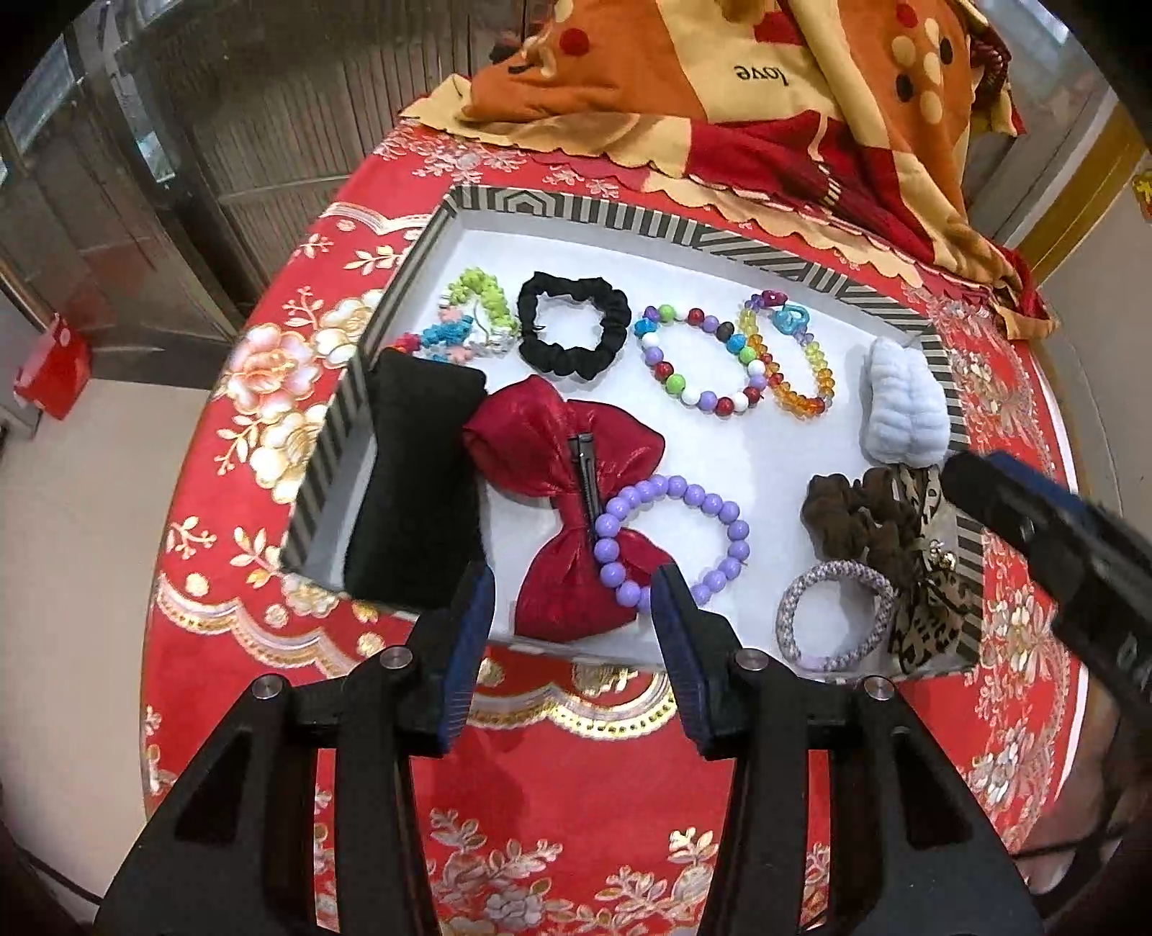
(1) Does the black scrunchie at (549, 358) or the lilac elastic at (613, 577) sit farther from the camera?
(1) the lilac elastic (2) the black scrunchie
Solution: (2) the black scrunchie
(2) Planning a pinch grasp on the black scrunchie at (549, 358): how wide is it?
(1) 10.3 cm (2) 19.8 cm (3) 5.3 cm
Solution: (3) 5.3 cm
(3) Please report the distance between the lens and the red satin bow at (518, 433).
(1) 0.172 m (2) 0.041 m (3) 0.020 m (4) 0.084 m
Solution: (1) 0.172 m
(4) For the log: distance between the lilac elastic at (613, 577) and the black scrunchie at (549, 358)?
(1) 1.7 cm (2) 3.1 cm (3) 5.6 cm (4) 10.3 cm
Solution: (4) 10.3 cm
